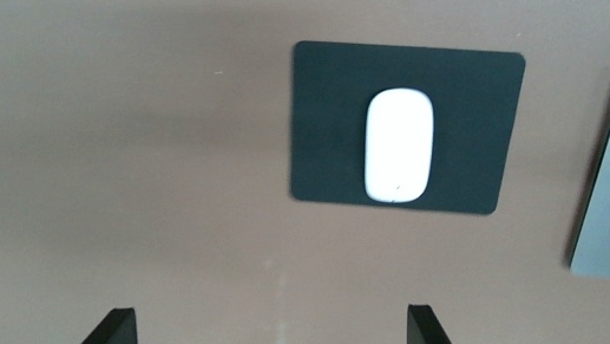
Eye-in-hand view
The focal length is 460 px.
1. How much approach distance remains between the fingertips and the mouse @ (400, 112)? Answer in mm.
265 millimeters
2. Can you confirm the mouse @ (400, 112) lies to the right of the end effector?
yes
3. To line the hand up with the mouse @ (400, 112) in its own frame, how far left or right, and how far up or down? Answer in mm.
99 millimeters to the right, 65 millimeters up
